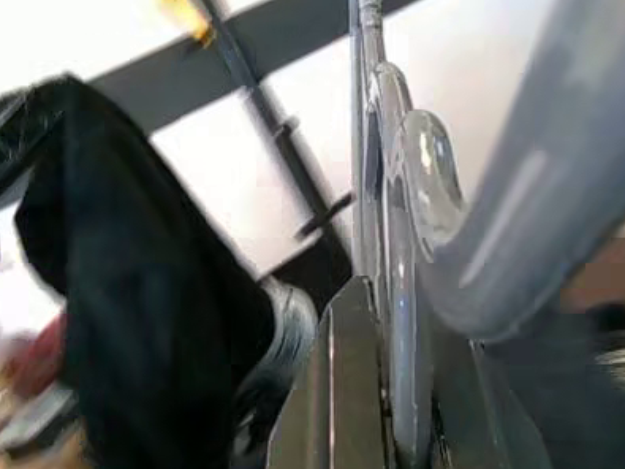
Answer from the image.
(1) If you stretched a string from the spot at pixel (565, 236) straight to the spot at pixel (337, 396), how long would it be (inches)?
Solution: 1.3
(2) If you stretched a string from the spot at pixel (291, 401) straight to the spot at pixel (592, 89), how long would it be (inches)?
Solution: 1.9
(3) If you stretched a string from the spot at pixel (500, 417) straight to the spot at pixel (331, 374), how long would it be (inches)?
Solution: 0.8
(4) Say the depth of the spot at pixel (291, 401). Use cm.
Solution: 7.4
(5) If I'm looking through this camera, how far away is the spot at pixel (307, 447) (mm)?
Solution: 67
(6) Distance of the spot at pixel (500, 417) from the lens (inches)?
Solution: 2.7
